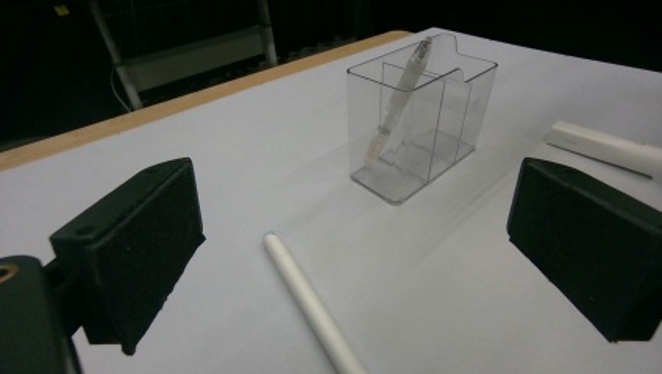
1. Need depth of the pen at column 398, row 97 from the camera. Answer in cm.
23 cm.
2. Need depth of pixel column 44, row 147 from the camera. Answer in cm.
43 cm.
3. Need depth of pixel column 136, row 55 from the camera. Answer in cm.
172 cm.
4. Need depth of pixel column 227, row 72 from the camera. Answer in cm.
206 cm.
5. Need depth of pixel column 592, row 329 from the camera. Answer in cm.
20 cm.
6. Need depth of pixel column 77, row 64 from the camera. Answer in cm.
156 cm.
